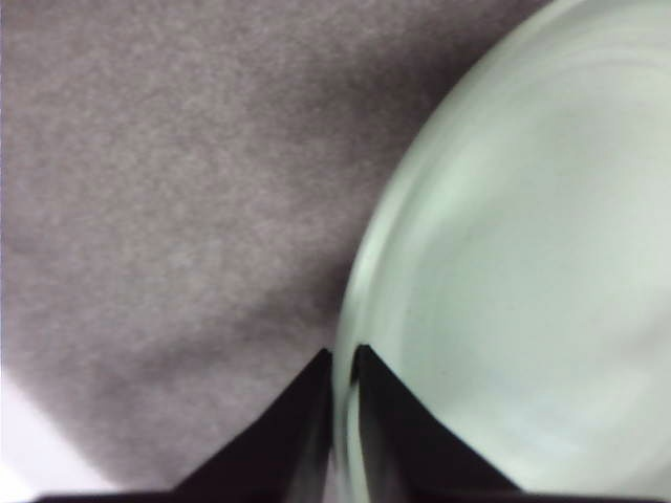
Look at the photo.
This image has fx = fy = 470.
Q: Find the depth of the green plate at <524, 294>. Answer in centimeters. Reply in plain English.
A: The green plate at <524, 294> appears at a camera distance of 15.2 cm.
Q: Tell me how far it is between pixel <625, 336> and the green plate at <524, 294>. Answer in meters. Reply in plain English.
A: Between pixel <625, 336> and the green plate at <524, 294>, the distance is 0.043 m.
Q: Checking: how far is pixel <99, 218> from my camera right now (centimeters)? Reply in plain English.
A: The distance between the lens and pixel <99, 218> is 12.8 cm.
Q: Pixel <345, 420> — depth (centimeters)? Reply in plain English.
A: In camera coordinates, pixel <345, 420> has a depth of 12.1 cm.
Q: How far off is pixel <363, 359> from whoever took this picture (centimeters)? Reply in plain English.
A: From the lens, pixel <363, 359> is about 11.6 cm away.
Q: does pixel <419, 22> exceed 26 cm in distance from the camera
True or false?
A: False.
